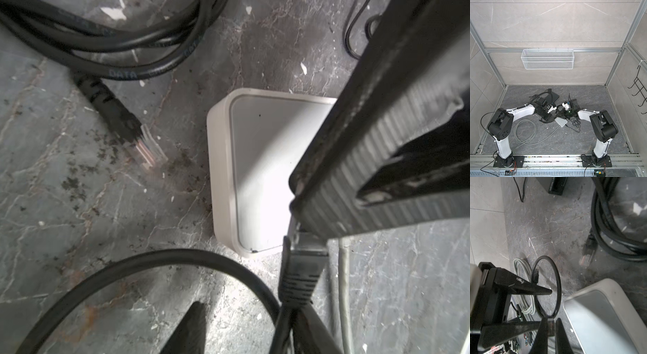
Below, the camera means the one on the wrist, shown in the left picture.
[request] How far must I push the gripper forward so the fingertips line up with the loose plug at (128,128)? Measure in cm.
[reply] 3.8 centimeters
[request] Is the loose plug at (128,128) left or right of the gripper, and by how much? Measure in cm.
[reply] 5.0 centimeters left
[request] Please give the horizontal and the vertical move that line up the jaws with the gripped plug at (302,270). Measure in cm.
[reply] 1.7 centimeters right, then 3.2 centimeters up
